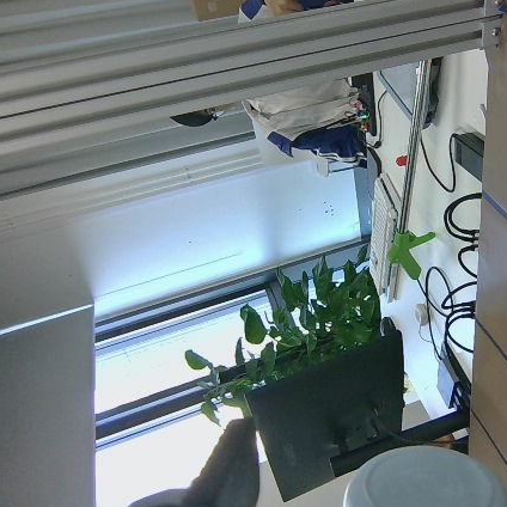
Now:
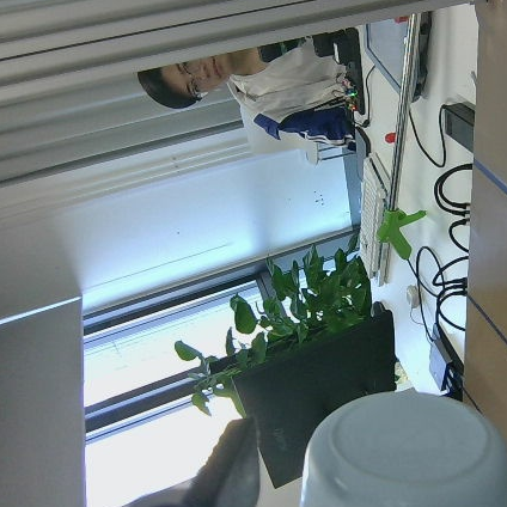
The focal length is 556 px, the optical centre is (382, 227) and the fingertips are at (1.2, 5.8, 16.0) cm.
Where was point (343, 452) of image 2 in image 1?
[374, 500]
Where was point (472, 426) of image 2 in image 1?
[481, 481]
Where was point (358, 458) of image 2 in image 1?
[386, 504]
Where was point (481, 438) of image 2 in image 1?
[487, 490]
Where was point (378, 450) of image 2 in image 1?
[402, 498]
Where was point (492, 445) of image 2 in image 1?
[496, 496]
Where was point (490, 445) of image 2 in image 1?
[495, 496]
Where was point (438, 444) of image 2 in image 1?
[451, 494]
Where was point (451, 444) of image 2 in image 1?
[462, 495]
